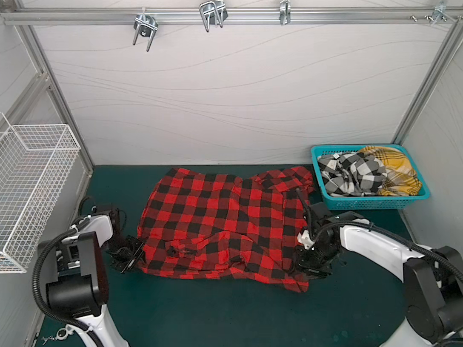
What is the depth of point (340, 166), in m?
1.144
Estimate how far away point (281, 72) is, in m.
0.972
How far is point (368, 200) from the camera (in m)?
1.044
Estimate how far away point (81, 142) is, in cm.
116.8
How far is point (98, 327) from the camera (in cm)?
55.1
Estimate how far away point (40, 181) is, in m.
0.651
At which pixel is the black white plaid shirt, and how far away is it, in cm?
(343, 174), 112.6 cm
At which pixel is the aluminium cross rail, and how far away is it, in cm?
(7, 15), 78.7 cm
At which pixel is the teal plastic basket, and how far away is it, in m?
(318, 151), 1.179 m
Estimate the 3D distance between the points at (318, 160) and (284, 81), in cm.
32.8
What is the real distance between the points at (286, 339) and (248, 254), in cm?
25.5
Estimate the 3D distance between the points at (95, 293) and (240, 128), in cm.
80.7
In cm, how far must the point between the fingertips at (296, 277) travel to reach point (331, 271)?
11.2
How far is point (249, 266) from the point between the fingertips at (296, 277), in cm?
13.9
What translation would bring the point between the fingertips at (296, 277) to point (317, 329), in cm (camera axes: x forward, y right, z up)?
-5.1, 4.5, -12.9
